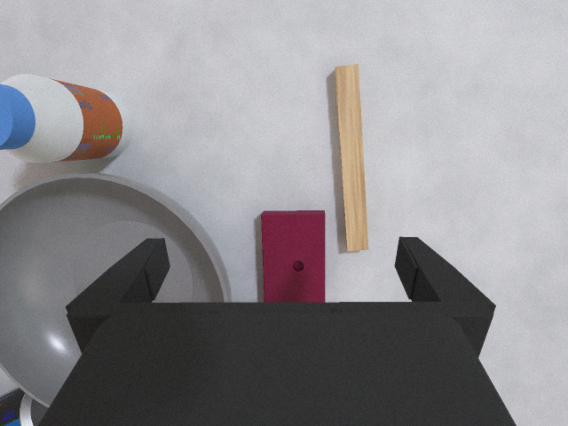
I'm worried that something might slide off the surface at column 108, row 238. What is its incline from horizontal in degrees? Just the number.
0
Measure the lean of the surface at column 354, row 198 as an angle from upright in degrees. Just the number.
90
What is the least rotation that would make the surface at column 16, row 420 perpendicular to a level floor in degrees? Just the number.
58
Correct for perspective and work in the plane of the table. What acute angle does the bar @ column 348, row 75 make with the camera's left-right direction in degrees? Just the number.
84
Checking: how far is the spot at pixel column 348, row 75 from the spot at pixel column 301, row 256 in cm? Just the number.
11.8
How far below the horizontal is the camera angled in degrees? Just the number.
78
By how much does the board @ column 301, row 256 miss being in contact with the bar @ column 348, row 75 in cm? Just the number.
1.3
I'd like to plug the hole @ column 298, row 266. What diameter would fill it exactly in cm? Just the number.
0.8
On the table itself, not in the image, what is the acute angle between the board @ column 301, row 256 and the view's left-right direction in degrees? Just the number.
89
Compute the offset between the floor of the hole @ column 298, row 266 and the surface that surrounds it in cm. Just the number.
0.5
